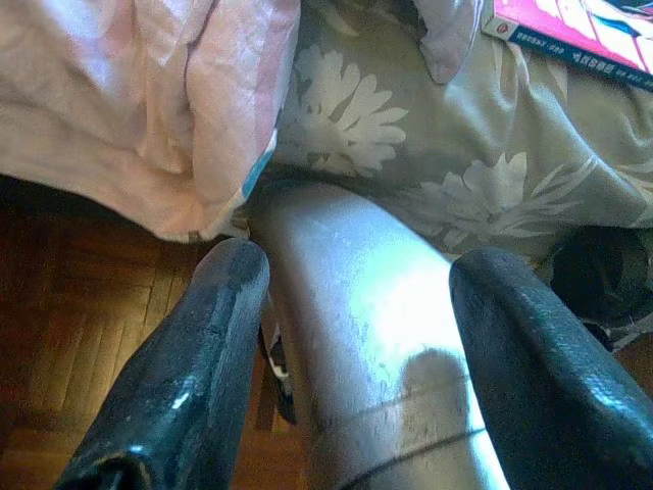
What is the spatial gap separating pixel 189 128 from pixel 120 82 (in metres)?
0.045

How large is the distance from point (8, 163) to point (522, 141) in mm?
318

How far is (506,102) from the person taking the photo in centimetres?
24.9

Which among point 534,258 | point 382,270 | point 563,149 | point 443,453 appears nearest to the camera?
point 443,453

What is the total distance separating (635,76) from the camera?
0.255 m

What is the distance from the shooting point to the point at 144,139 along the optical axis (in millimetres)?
208

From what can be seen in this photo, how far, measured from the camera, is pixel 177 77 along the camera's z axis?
0.166m

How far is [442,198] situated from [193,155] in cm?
18.9

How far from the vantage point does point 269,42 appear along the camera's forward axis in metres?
0.166

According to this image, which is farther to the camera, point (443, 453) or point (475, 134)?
point (475, 134)

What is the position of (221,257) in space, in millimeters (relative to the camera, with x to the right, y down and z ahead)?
(-23, 2, 88)

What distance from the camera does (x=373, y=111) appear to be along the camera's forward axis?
0.799 ft

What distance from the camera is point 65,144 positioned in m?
0.233

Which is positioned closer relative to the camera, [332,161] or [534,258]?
[332,161]

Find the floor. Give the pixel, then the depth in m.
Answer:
[61, 336], 0.555 m

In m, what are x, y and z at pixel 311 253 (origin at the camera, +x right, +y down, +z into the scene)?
(-0.008, 0.003, 0.169)

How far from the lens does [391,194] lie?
0.310 m

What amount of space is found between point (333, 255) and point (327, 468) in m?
0.080
